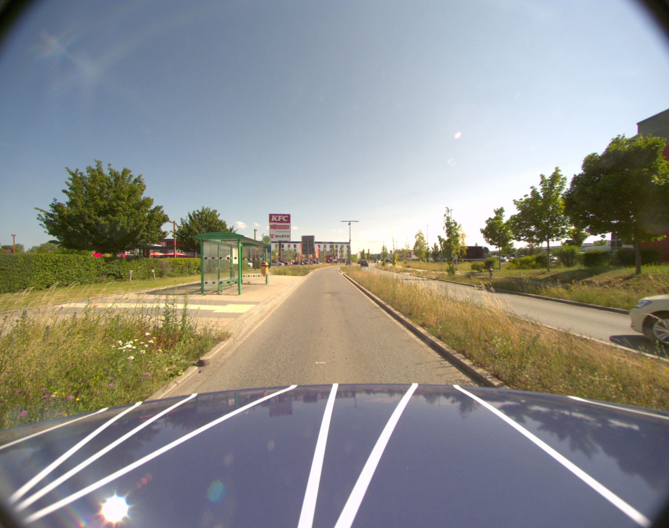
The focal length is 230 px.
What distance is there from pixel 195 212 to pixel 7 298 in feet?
53.8

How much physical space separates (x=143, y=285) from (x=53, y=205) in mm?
5960

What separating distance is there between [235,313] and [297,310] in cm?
206

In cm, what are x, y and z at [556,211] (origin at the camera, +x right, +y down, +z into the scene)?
(1657, -412, 1763)

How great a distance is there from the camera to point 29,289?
29.6ft

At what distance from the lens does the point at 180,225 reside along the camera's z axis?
21.4 meters

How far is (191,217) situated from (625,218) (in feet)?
104

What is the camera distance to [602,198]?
12.6 meters

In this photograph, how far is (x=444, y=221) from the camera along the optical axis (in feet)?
66.4

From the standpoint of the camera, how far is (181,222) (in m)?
22.3

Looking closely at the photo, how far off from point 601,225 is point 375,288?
14044 millimetres

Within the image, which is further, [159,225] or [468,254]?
[468,254]

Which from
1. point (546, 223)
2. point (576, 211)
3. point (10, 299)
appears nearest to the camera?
point (10, 299)

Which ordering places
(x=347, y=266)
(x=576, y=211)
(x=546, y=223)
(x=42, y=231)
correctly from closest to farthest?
(x=42, y=231) → (x=576, y=211) → (x=546, y=223) → (x=347, y=266)

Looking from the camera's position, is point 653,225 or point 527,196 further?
point 527,196

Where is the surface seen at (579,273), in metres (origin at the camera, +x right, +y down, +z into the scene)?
(17.25, 0.52, 16.60)

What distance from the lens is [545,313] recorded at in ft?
24.9

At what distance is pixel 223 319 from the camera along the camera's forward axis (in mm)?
6366

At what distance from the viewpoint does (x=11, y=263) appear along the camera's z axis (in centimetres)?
846

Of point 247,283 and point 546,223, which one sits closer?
point 247,283

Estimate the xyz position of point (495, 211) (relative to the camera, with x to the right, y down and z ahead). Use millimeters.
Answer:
(16301, -5623, 23901)

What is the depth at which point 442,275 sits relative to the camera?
19.6 m

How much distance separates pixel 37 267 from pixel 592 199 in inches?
1054
